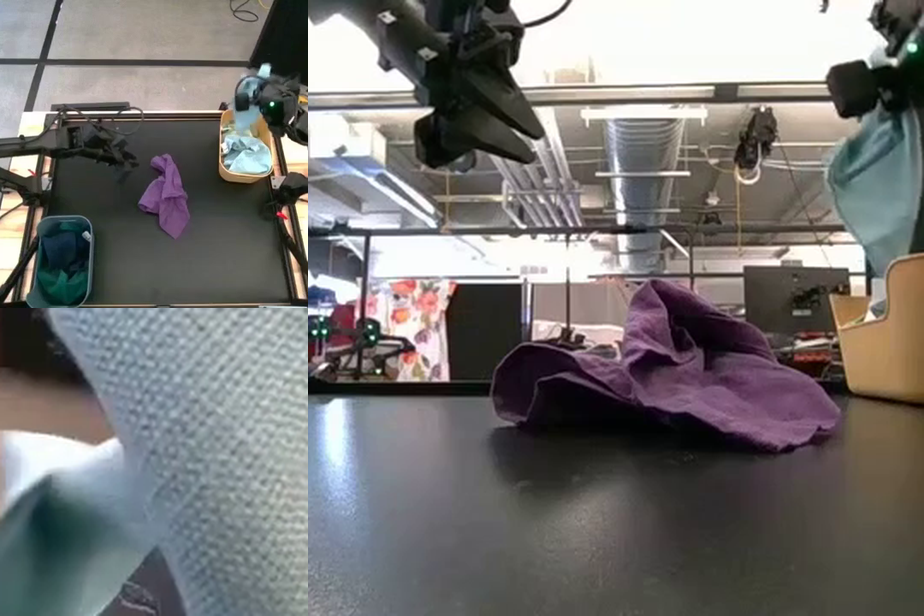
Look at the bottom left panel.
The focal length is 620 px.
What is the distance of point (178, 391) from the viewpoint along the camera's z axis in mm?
62

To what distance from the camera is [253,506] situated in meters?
0.06

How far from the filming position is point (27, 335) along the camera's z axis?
8.113 feet

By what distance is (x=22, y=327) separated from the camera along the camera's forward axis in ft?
8.08

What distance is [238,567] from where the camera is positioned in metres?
0.06

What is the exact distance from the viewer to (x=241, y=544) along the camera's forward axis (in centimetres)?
6.3

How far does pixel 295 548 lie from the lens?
63mm

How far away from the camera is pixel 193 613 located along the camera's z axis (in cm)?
6.6
